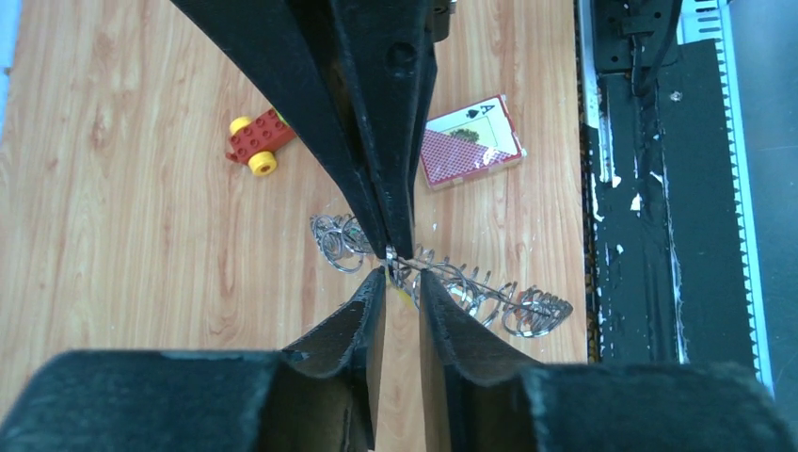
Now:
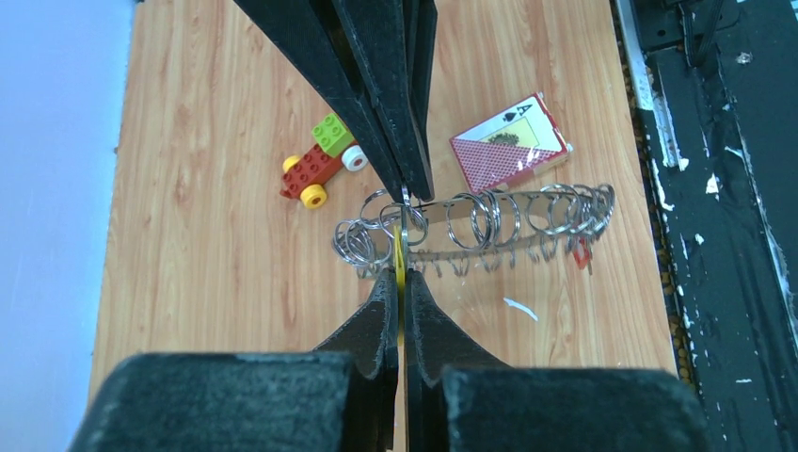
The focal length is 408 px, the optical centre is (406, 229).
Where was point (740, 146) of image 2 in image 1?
[662, 173]
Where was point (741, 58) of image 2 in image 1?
[673, 96]
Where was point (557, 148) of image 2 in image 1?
[513, 151]
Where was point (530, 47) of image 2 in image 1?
[497, 47]
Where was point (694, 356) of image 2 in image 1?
[602, 347]
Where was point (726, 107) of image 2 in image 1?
[655, 137]
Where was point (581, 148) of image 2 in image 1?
[532, 153]
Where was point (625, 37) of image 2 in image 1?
[583, 54]
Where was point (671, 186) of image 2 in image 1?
[604, 200]
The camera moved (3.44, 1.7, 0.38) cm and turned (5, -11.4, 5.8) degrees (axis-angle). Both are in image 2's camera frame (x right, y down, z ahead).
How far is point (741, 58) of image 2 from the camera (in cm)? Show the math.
In image 1: (673, 96)
Lens distortion: small
With the camera's turn undone = (673, 96) rotated by (-5, 11.4, -5.8) degrees = (781, 82)
Shift in x = 781 - 741 = 40 px
Pixels from centre = 781 - 406 = 375 px
Depth = (focal length × move right - pixels from centre × move ahead) / shift = (408 × 3.44 - 375 × 0.38) / 40 = (1403.52 - 142.5) / 40 = 1261.02 / 40 = 31.5 cm
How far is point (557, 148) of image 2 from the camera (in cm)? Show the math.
In image 1: (513, 151)
Lens distortion: small
With the camera's turn undone = (513, 151) rotated by (-5, 11.4, -5.8) degrees = (596, 168)
Shift in x = 596 - 557 = 39 px
Pixels from centre = 596 - 406 = 190 px
Depth = (focal length × move right - pixels from centre × move ahead) / shift = (408 × 3.44 - 190 × 0.38) / 39 = (1403.52 - 72.2) / 39 = 1331.32 / 39 = 34.1 cm
